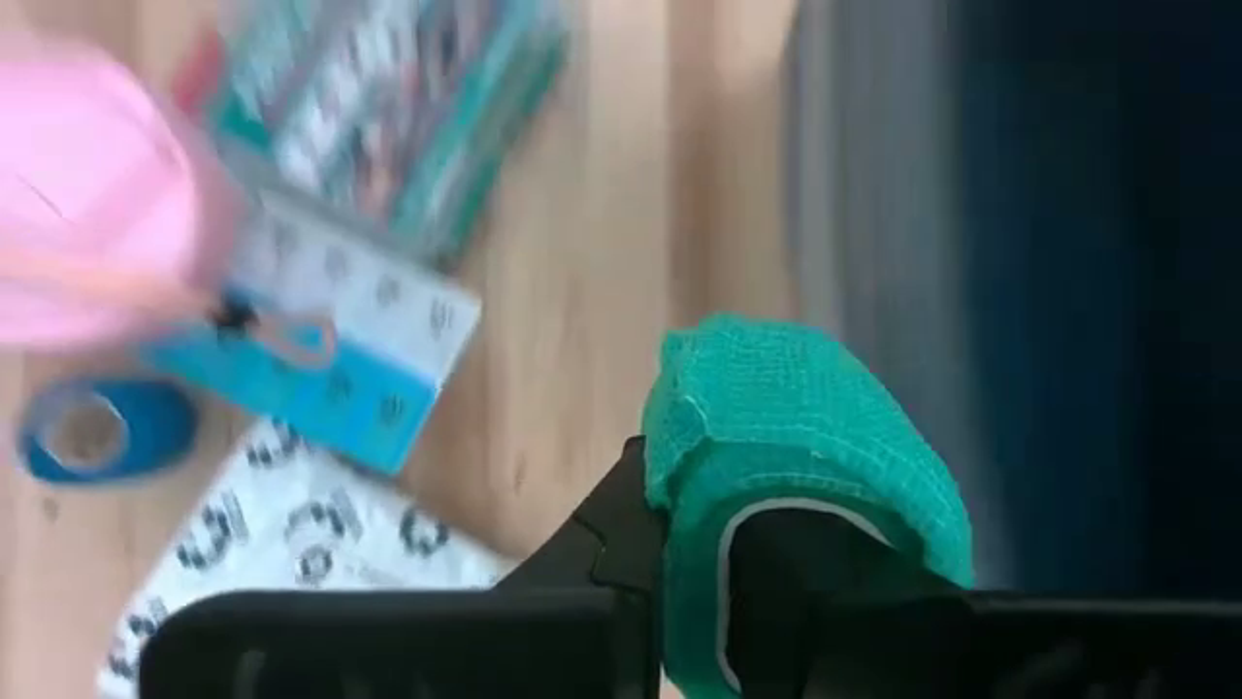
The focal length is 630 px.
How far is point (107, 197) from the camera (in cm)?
18.9
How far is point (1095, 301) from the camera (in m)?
0.364
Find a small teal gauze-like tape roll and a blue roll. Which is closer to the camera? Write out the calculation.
Small teal gauze-like tape roll: pixel (779, 428), depth ≈ 8.4 cm
Blue roll: pixel (109, 428), depth ≈ 25.5 cm
Comparison: 8.4 < 25.5
Closer to the camera: small teal gauze-like tape roll
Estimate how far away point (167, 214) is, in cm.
19.3
